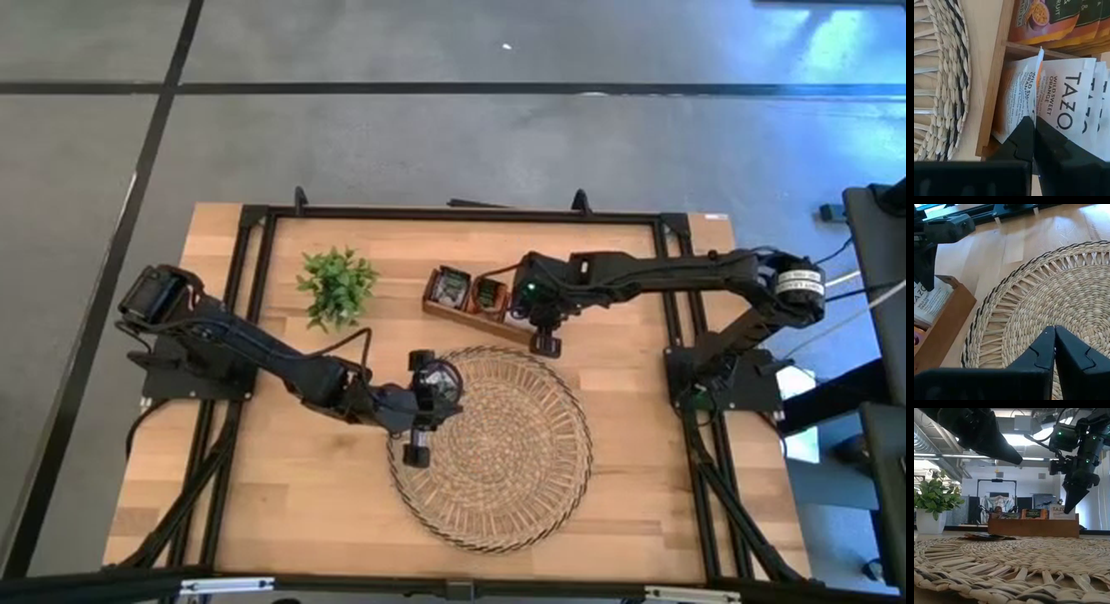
distance camera to the round woven tray at pixel (1108, 307) (cm): 22.9
farther-by point (1093, 237) vs point (1080, 331) (cm): 10.3
point (989, 255) depth estimate (cm): 42.0
camera-nearest of point (1086, 360) and point (954, 318): point (1086, 360)
